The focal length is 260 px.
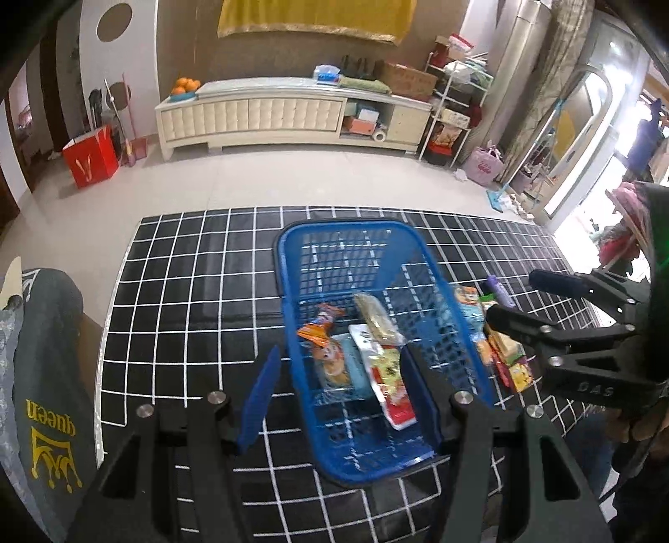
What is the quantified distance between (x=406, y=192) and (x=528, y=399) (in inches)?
49.36

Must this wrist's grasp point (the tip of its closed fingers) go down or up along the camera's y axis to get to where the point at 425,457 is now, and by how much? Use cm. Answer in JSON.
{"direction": "down", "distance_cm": 10.6}

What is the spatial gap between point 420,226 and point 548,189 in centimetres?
181.5

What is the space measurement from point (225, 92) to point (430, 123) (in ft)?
4.26

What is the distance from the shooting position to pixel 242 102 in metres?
1.10

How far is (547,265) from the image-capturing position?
1.815ft

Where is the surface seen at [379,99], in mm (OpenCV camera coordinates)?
(242, -1086, 1245)

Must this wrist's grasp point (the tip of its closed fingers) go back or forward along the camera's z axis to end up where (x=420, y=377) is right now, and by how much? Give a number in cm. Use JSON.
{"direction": "back", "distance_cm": 3.8}

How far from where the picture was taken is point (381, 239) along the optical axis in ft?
1.06

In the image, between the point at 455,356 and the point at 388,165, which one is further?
the point at 388,165

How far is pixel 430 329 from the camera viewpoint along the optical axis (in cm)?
28.8

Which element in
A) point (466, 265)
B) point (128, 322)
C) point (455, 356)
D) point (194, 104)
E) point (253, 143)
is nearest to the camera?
point (455, 356)

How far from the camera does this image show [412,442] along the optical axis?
0.28 m

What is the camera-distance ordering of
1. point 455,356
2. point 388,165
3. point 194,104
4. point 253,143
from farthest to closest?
point 388,165, point 253,143, point 194,104, point 455,356

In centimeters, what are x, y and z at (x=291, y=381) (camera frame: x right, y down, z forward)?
(-5.9, 12.7, 30.2)

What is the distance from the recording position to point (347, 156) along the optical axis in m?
1.47

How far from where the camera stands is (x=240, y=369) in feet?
0.98

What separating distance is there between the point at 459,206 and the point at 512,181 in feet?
3.19

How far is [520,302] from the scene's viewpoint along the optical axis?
17.70 inches

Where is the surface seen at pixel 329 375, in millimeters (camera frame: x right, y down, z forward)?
(-10, 109, 281)

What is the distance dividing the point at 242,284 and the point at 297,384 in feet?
0.75

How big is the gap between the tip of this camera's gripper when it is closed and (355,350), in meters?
0.18

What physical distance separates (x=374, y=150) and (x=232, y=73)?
1.13 meters

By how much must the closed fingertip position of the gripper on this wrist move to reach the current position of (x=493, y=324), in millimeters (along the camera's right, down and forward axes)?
(99, -6, 11)

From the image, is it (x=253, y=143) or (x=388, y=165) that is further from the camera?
(x=388, y=165)

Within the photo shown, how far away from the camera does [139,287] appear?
1.068ft

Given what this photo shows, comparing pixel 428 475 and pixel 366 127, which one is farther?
pixel 366 127
